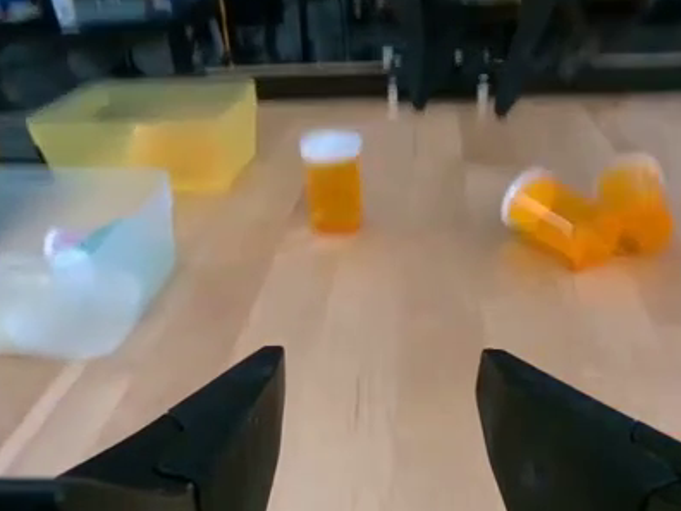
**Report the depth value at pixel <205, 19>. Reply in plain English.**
Around 2.34 m.

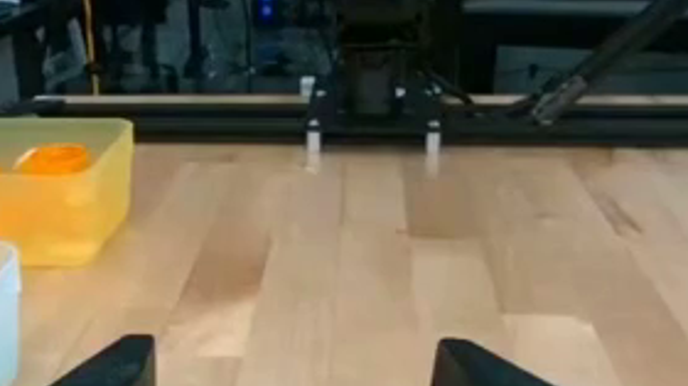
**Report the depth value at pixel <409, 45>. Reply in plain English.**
Around 0.73 m.

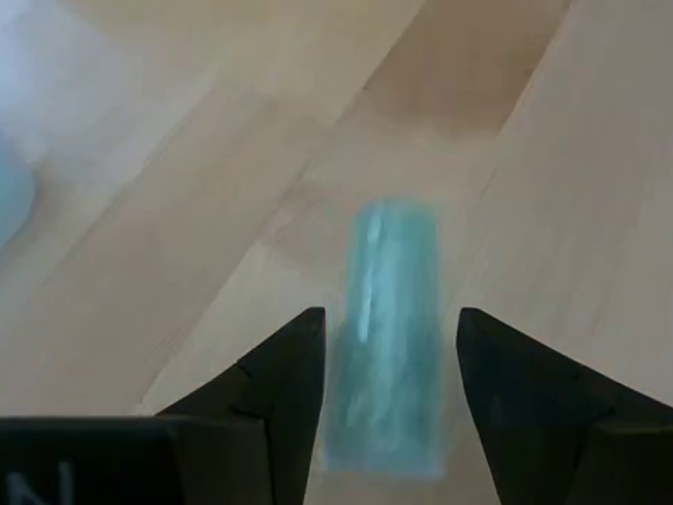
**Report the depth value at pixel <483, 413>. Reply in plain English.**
Around 0.09 m.

